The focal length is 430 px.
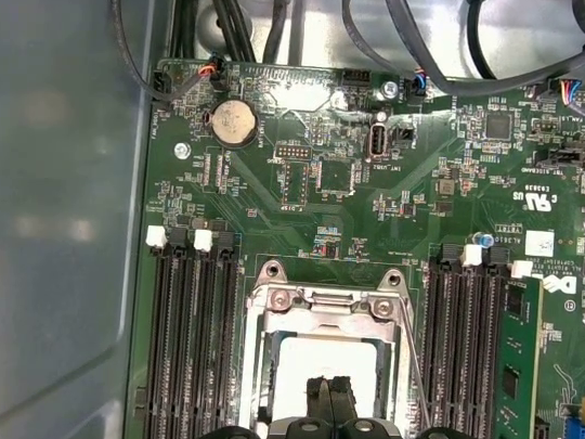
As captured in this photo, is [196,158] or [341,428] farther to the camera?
[196,158]

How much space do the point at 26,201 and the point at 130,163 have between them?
71 mm

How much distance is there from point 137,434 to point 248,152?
0.139 meters

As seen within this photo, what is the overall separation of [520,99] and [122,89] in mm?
178

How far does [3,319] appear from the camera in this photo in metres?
0.117

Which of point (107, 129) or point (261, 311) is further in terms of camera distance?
point (261, 311)

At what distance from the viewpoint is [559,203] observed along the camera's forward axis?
0.640 feet

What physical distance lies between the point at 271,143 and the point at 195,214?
0.048 metres

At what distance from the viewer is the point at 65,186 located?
0.468 ft

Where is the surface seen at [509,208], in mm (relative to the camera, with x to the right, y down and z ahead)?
(101, -5, 196)

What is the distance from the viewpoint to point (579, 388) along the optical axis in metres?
0.192

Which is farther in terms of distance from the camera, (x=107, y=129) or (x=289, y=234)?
(x=289, y=234)

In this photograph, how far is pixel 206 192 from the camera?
0.658ft

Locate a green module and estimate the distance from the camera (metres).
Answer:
(519, 370), 0.172 metres

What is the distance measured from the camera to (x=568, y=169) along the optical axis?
19.5 centimetres

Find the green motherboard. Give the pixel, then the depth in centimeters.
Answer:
(315, 184), 19.9 centimeters

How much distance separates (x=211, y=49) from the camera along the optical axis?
0.219 metres

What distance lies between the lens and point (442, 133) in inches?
7.79

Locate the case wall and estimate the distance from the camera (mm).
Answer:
(46, 202), 133 mm

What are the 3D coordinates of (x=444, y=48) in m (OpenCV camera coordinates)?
(0.076, -0.086, 0.212)
